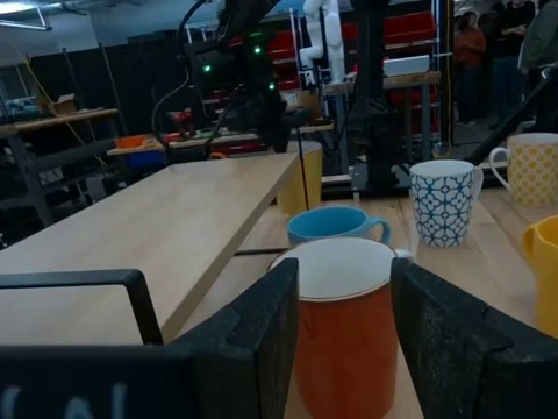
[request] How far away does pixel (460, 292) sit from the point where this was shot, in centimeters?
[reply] I'd say 7.9 cm.
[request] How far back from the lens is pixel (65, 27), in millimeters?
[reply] Looks like 4565 mm.
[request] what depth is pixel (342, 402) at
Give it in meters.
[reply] I'd say 0.252 m.
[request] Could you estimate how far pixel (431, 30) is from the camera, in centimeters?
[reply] I'd say 301.4 cm.
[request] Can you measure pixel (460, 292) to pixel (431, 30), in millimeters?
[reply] About 3519 mm, straight-line.
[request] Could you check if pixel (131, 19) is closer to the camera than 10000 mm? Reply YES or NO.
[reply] YES
